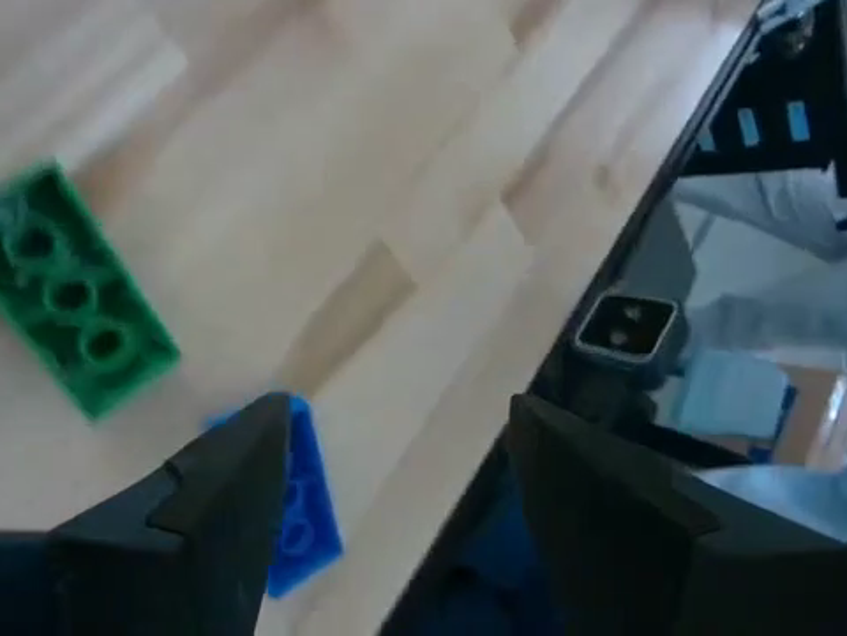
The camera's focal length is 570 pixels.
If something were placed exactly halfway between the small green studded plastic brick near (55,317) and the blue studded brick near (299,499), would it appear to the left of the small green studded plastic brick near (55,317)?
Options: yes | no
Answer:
no
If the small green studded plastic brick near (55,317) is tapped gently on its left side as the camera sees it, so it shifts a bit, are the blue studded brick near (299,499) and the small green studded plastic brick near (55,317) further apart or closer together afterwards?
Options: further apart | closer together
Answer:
closer together
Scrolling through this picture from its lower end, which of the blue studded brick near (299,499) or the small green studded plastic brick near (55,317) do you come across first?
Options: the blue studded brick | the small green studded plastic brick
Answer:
the blue studded brick
